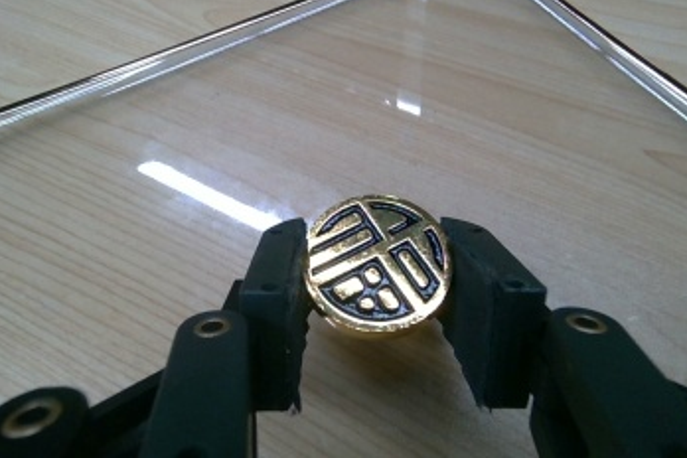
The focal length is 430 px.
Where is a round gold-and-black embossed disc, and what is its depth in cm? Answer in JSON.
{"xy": [378, 275], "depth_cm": 7.8}
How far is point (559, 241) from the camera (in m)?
0.126
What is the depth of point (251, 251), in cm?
13.1
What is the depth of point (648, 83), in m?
0.154
